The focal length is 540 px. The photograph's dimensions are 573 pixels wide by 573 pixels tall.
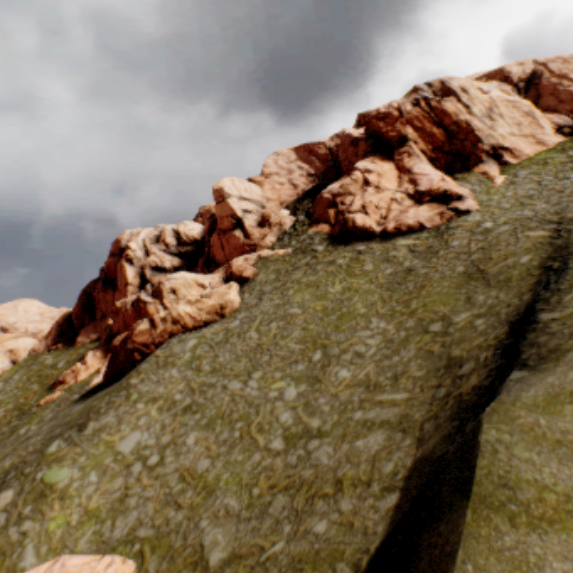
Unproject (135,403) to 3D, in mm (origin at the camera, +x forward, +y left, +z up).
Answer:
(33795, 8841, -6529)

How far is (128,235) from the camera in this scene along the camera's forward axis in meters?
64.1

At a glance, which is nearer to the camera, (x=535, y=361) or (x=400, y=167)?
(x=535, y=361)

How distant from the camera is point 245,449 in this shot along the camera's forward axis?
2763 centimetres

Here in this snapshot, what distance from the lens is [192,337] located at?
39407 mm

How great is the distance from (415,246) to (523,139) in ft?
64.3

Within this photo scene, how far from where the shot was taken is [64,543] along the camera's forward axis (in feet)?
84.8

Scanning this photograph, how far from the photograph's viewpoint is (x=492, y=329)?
25.6 m

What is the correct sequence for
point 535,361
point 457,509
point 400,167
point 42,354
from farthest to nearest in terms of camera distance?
point 42,354
point 400,167
point 535,361
point 457,509

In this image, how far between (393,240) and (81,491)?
2776cm

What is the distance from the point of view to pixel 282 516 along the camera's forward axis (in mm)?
22429

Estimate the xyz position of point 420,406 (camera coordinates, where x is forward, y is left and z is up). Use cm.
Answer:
(2428, -578, -492)

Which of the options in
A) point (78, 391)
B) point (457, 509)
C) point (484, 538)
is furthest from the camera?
point (78, 391)

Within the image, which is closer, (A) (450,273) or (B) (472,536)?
(B) (472,536)

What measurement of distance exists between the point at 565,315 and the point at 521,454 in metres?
8.80

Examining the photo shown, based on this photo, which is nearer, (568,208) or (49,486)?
(49,486)

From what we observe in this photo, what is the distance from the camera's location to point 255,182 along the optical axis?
197 feet

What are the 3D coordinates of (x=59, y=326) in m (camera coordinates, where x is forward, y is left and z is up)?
(65.53, 26.39, -4.01)

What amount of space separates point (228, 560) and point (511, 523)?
12767mm

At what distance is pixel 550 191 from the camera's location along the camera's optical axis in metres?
41.0

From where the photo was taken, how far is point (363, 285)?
38.7 meters

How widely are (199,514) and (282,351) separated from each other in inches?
459

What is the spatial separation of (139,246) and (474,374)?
48189 millimetres
